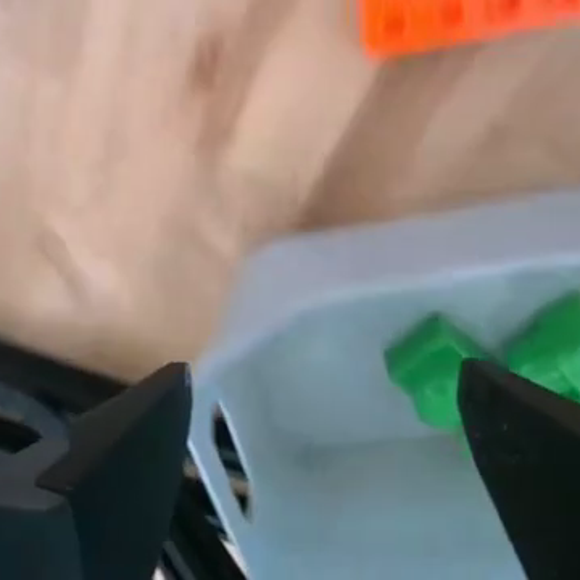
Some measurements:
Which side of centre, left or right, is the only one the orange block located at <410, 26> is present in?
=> Right.
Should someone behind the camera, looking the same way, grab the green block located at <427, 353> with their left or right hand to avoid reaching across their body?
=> Right.
